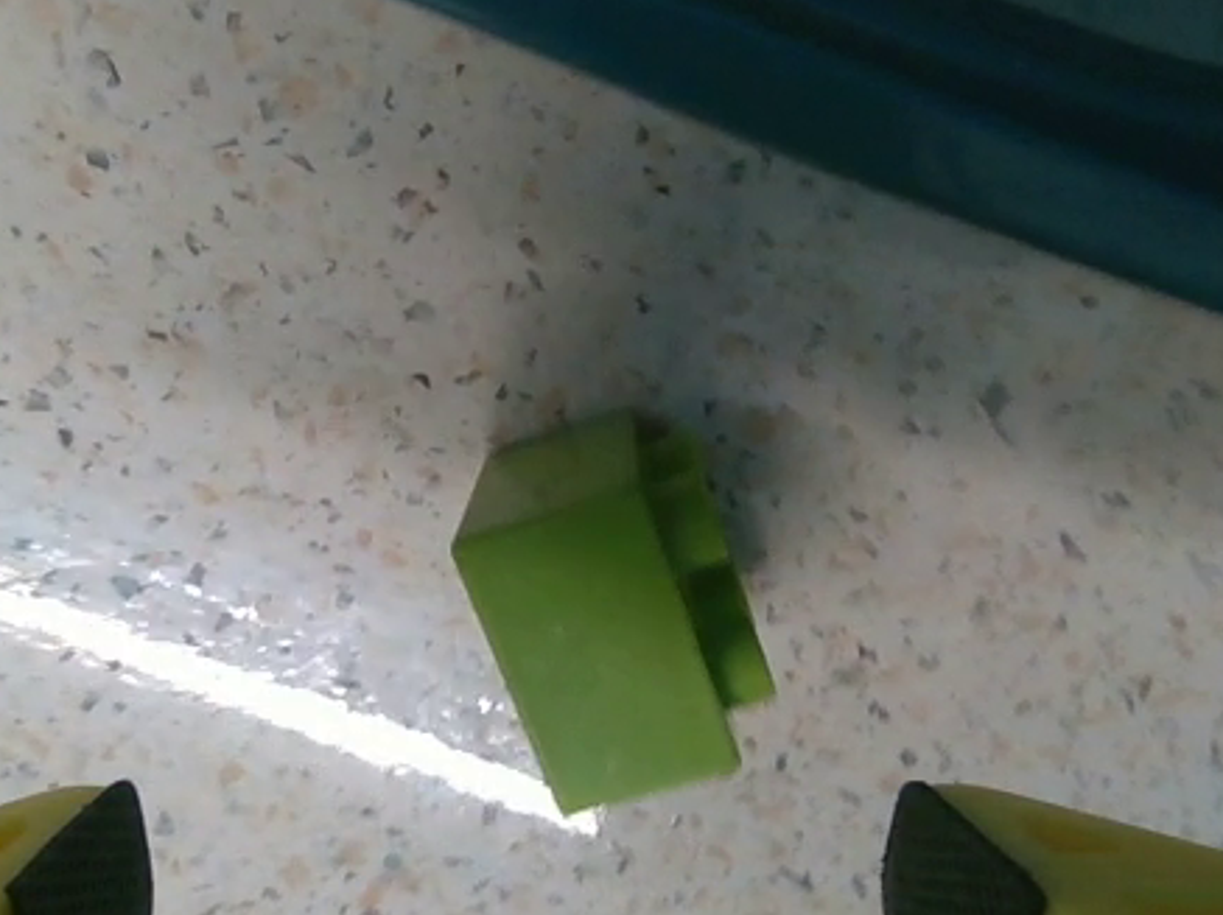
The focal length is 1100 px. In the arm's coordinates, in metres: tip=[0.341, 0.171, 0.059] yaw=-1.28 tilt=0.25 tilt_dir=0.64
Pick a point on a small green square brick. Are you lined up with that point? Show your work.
Small green square brick: at (591, 555)
Where the gripper would land: (528, 747)
Error right in the picture ≈ 0.006 m
Error up in the picture ≈ 0.020 m
Picture right, in the arm's axes = (cos(yaw), sin(yaw)) = (cos(-1.28), sin(-1.28)) = (0.287, -0.958)
Picture up, in the arm's axes = (-sin(yaw), cos(yaw)) = (0.958, 0.287)
Move = error right * picture right + error up * picture up = 0.006 * (0.287, -0.958) + 0.020 * (0.958, 0.287) = (0.021, 0.000) m
Goal = tip + move = (0.341, 0.171) + (0.021, 0.000) = (0.362, 0.171) m
Distance to move = sqrt(0.021^2 + 0.000^2) = 0.021 m
Lined up (within 0.02 m)? 0.021 >= 0.02, so no
